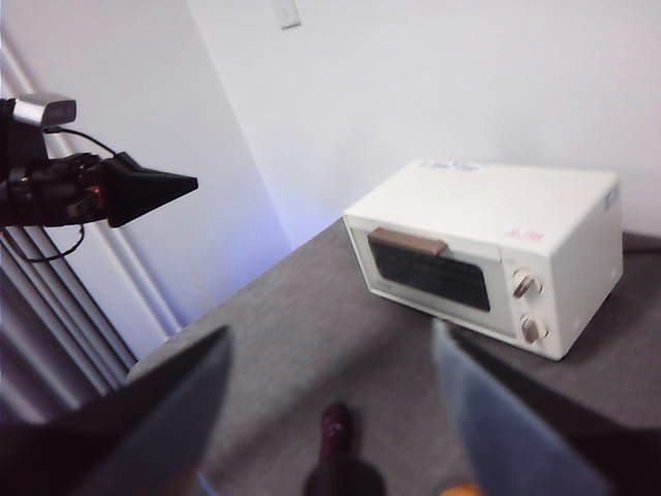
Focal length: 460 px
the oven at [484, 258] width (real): 27cm
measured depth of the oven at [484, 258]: 60cm
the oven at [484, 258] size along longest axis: 42cm
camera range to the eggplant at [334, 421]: 64cm
